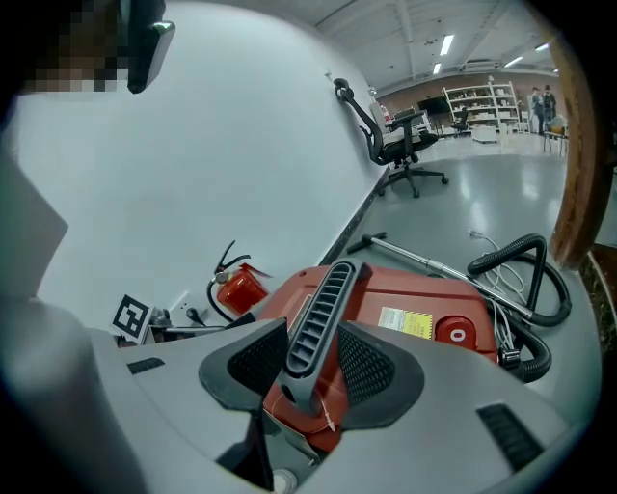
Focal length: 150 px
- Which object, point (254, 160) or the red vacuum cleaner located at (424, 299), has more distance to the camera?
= point (254, 160)
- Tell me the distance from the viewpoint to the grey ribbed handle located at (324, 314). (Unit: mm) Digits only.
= 105
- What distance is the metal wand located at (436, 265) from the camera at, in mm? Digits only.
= 452
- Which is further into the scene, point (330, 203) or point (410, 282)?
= point (330, 203)
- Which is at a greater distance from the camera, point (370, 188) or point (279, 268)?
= point (370, 188)
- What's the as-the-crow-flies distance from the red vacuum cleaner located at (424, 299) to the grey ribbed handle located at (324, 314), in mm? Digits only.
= 94
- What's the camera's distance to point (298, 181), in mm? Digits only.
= 676
